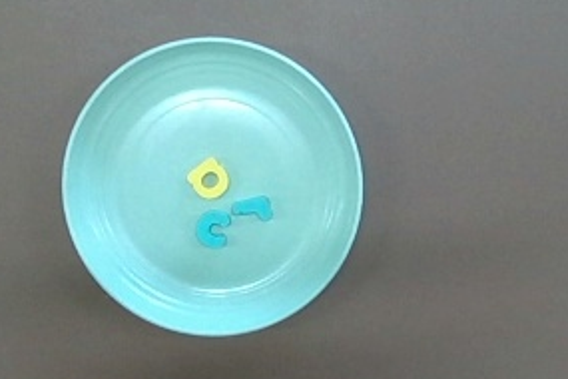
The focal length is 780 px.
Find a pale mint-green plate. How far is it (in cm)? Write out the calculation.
Position in the image: (228, 100)
Edges: (62, 186), (361, 186)
Span in pixels = 361 - 62 = 299 px
Real span ~ 19.7 cm
Distance = focal length * real span / span in pixels = 780 * 19.7 / 299 = 51.4 cm
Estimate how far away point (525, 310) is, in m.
0.552
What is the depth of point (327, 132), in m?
0.510
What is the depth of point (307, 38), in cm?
51.7
